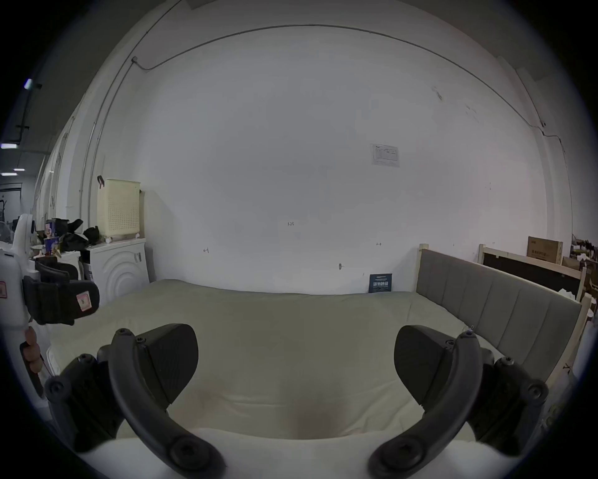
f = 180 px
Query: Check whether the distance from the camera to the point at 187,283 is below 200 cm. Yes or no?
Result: yes
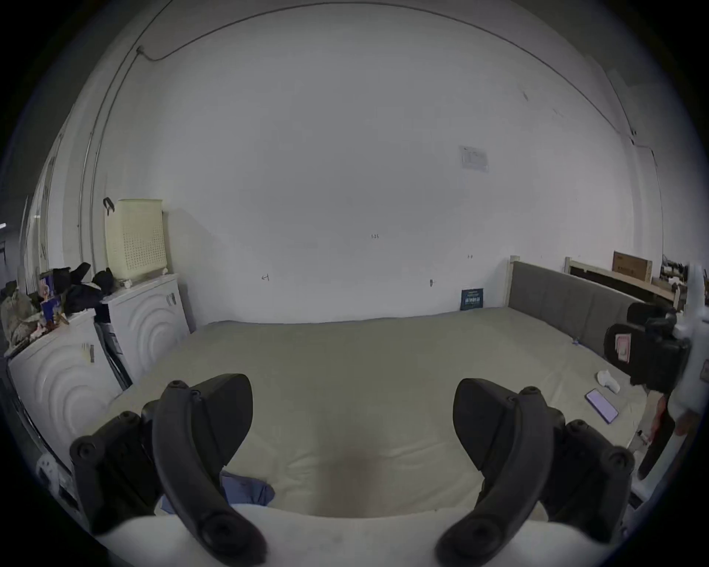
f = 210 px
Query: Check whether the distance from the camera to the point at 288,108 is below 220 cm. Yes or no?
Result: yes
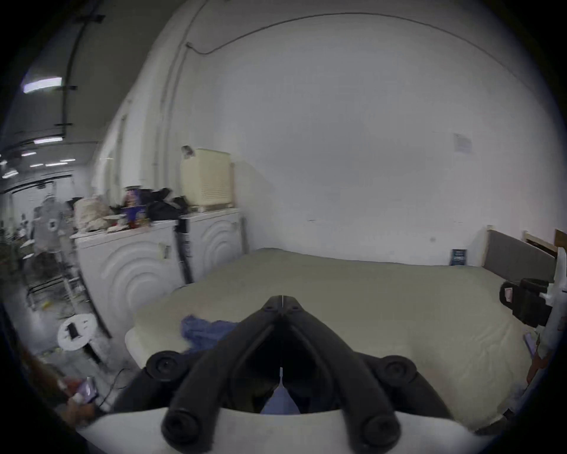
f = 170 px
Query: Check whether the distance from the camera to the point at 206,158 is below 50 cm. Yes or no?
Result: no
